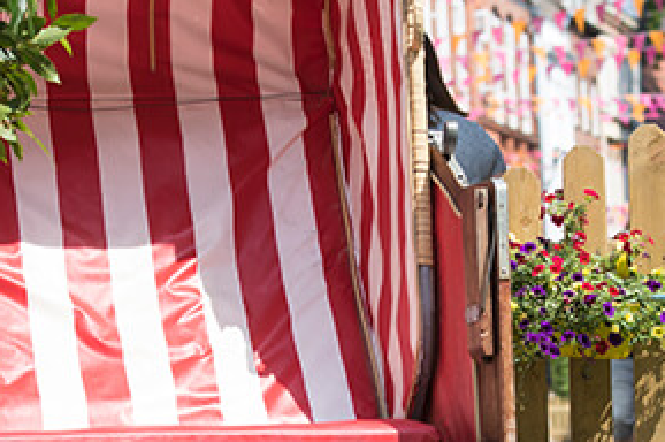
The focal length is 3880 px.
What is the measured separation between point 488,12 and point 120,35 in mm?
56093

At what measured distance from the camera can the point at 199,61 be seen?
13614mm

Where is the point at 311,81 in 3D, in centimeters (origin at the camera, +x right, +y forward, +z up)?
(-7, 1361, 49)

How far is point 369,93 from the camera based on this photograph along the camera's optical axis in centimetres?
1248

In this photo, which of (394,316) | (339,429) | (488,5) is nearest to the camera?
(339,429)

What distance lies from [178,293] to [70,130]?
77 centimetres

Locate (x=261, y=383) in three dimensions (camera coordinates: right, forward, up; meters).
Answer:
(-0.24, 12.85, -0.54)

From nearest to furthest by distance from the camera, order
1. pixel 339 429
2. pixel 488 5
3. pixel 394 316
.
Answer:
pixel 339 429 → pixel 394 316 → pixel 488 5

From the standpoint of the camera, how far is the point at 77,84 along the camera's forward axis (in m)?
13.6

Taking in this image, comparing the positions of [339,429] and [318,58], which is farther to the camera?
[318,58]

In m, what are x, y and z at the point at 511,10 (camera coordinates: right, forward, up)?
(3.40, 73.57, 3.99)

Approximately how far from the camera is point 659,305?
41.1 feet

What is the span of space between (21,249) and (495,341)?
3.93 m

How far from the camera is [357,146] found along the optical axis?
512 inches

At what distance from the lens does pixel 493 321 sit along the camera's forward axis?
31.7 ft

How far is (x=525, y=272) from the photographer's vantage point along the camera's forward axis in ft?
40.6

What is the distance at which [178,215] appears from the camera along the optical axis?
13498 millimetres

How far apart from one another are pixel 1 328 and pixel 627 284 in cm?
213

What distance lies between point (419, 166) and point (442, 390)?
25.2 inches

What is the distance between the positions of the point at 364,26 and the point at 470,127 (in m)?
0.48

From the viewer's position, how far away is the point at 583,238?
1262 centimetres

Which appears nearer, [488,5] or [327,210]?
[327,210]
